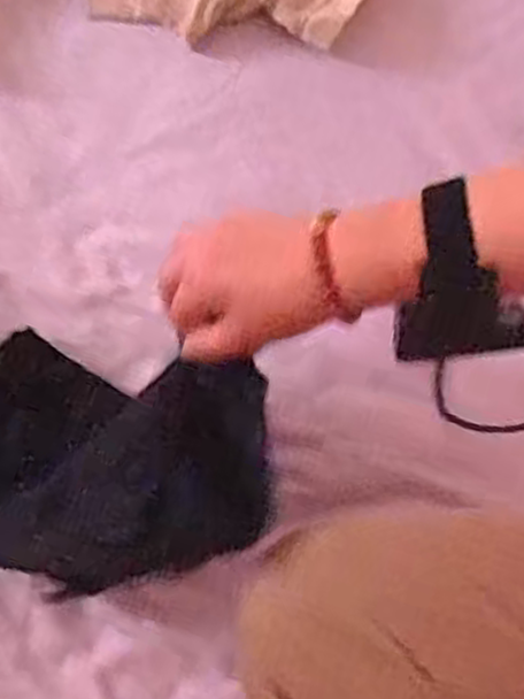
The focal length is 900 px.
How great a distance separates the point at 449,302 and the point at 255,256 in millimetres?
104

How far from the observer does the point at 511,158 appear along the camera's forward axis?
70.4cm

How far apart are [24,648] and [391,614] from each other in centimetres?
24.2

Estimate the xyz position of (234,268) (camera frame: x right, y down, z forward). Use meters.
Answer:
(-0.015, -0.044, 0.490)

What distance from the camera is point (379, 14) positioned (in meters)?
0.709

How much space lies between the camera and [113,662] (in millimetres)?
547

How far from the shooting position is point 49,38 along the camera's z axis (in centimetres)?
70.1

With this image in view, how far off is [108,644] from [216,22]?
1.459 ft

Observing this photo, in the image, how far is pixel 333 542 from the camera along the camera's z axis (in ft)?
1.578

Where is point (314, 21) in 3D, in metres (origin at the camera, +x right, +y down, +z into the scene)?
(0.039, -0.246, 0.694)

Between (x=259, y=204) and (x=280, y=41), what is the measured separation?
0.409 ft

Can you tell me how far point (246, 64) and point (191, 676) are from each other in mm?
439

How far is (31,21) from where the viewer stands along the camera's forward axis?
2.316ft

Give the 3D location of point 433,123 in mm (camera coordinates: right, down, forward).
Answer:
(130, -171, 702)

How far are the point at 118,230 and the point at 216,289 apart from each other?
188 millimetres

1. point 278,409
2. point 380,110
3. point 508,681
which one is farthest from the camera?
point 380,110

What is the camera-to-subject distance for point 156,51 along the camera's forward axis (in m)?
0.689

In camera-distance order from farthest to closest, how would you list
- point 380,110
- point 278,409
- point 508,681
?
point 380,110
point 278,409
point 508,681

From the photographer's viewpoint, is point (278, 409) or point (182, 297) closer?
point (182, 297)

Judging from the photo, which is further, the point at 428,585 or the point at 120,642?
the point at 120,642

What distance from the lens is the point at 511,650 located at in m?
0.439

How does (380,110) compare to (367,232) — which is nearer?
(367,232)

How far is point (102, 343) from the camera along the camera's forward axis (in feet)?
2.053
